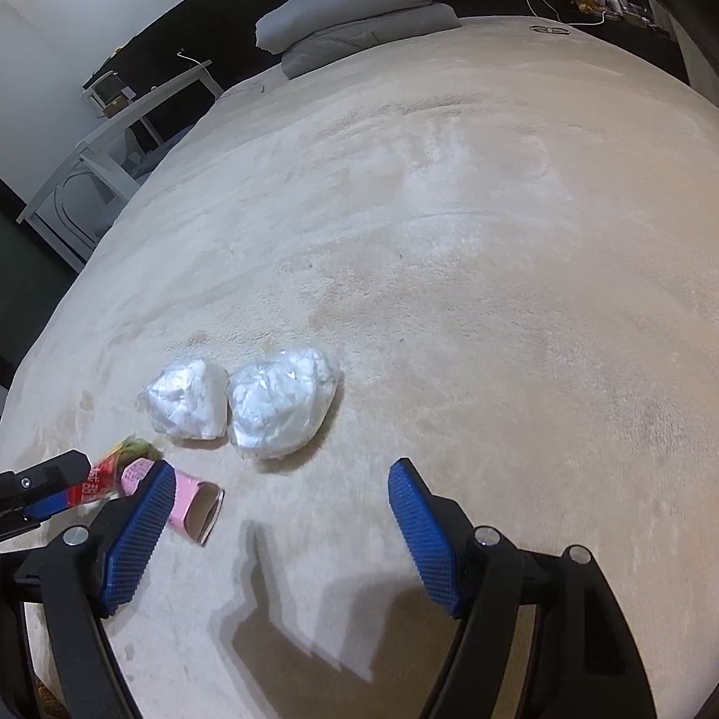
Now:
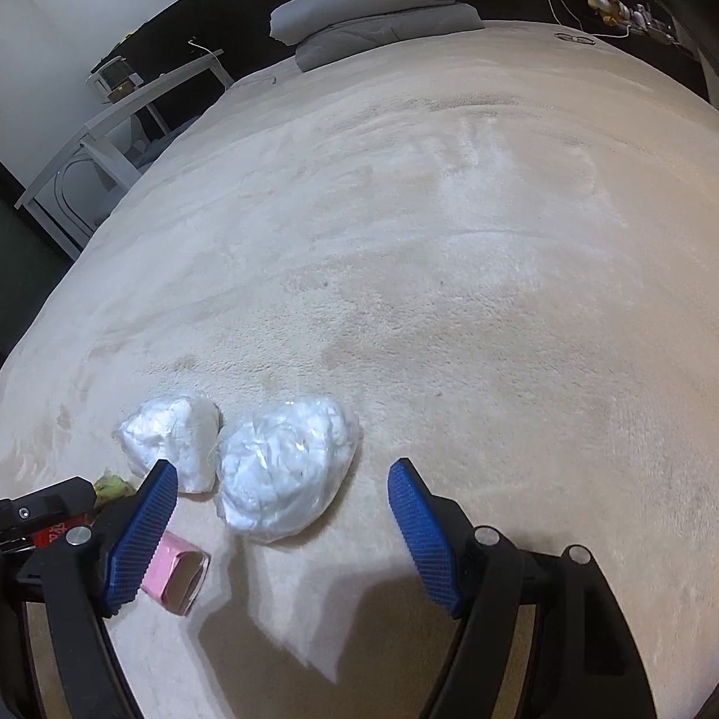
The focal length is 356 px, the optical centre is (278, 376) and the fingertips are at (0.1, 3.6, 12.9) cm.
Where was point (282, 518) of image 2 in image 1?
[281, 433]
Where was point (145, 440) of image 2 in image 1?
[168, 394]
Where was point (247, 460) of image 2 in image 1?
[252, 387]
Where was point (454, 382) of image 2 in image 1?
[413, 330]
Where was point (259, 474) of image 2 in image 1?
[261, 395]
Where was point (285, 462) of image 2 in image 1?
[281, 388]
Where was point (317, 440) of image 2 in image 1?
[305, 373]
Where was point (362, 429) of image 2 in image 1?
[342, 372]
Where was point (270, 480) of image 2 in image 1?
[270, 399]
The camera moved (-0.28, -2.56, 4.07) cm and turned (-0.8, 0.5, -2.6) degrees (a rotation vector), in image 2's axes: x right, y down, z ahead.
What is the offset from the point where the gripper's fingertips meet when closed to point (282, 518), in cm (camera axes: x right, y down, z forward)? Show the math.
In image 1: (281, 433)
Lens distortion: too large to triangulate
Depth by eye ≈ 11.6 cm
Right of the camera ≈ 0.1 cm
Down from the camera ≈ 4.9 cm
From the fingertips = (right, down, depth) - fingertips = (0.1, 4.9, 11.6) - (0.1, 3.6, 12.9) = (0.0, 1.3, -1.3) cm
Between the fingers? yes
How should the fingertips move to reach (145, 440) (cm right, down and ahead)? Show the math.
In image 1: (168, 394)
Lens distortion: small
With the camera's turn undone = (168, 394) rotated by (0.8, -0.5, 2.6) degrees = (164, 384)
Parallax in y = 384 - 440 = -56 px
Pixels from centre = 384 - 376 = 8 px
Depth = (focal length · move down - pixels from centre · move ahead) / parallax = (356 · (-2.56) - 8 · 4.07) / (-56) = (-911.36 - 32.56) / (-56) = -943.92 / (-56) = 16.9 cm
Right of the camera ≈ -6.7 cm
Down from the camera ≈ 3.2 cm
From the fingertips = (right, down, depth) - fingertips = (-6.7, 3.2, 16.9) - (0.1, 3.6, 12.9) = (-6.8, -0.4, 4.0) cm
Between the fingers? no
